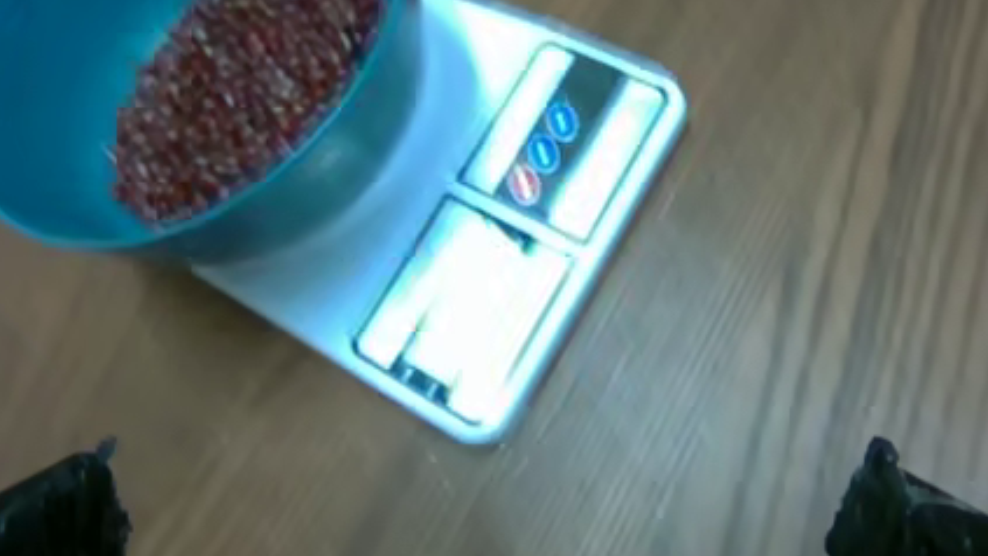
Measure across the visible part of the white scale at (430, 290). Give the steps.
Actual size ≈ 15.3 cm
Edges: (342, 365), (560, 28)
Size in pixels = sqrt((560 - 342)^2 + (365 - 28)^2) = 401 px
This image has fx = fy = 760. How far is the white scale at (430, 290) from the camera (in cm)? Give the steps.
Distance = focal length * actual size / size in pixels = 760 * 15.3 / 401 = 29.0 cm
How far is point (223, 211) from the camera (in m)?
0.207
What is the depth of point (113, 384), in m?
0.311
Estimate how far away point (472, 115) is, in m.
0.292
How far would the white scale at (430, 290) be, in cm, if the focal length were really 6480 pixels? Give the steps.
Distance = focal length * actual size / size in pixels = 6480 * 15.3 / 401 = 247.2 cm
